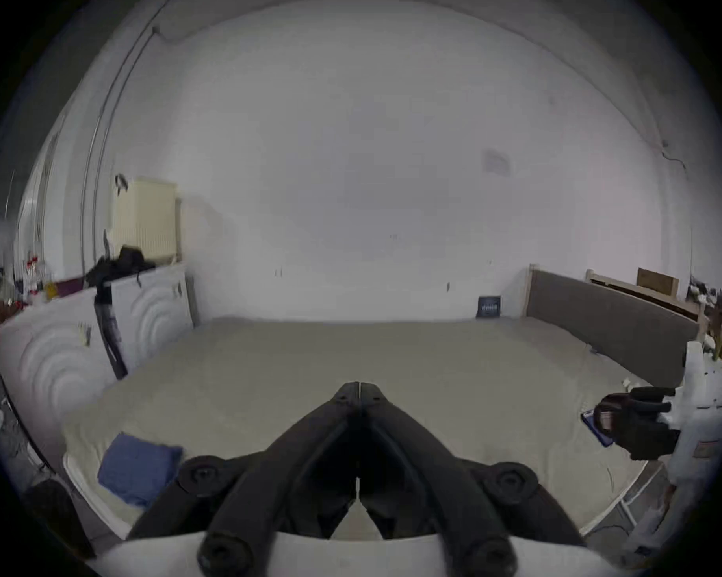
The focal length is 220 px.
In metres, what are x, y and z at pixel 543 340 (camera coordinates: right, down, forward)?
(0.880, 0.246, 0.825)

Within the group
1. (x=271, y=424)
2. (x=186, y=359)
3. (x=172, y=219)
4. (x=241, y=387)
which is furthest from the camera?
(x=172, y=219)

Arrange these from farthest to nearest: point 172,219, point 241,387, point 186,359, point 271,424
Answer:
point 172,219 → point 186,359 → point 241,387 → point 271,424

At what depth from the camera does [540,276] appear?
1099 mm

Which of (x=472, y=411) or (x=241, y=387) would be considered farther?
(x=241, y=387)

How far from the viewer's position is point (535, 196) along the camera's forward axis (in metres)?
1.148

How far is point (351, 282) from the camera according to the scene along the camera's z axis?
4.066 feet

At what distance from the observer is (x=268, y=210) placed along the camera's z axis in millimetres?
1141

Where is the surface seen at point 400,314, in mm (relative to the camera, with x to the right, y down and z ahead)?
(229, 152, 1283)

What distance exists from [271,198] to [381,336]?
3.112ft

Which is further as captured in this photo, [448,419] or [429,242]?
[429,242]

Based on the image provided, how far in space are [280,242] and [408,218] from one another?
724 mm

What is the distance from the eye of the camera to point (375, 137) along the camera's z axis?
1067 mm

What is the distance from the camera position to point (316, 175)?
1108 millimetres

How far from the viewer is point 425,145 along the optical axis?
3.549 feet

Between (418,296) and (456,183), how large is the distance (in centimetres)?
71.3

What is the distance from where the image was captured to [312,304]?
1.257 m

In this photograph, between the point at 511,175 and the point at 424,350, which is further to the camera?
the point at 511,175

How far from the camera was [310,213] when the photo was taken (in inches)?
45.47

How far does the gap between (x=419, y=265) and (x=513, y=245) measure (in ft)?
2.233

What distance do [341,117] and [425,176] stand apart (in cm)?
58.9

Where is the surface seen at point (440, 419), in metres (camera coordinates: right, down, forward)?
(0.205, 0.337, 0.486)

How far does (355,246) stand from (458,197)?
26.24 inches
